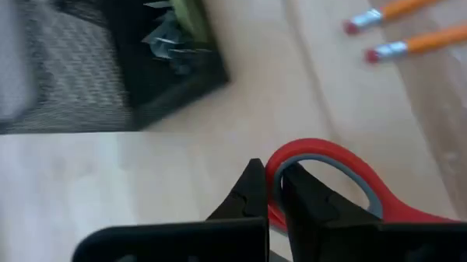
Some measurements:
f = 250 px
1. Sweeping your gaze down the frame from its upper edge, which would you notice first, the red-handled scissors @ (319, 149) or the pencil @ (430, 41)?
The pencil.
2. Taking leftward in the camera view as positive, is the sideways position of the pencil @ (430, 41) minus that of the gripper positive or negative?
Negative.
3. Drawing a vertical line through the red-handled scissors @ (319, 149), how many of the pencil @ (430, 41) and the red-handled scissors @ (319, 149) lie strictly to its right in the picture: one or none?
One.
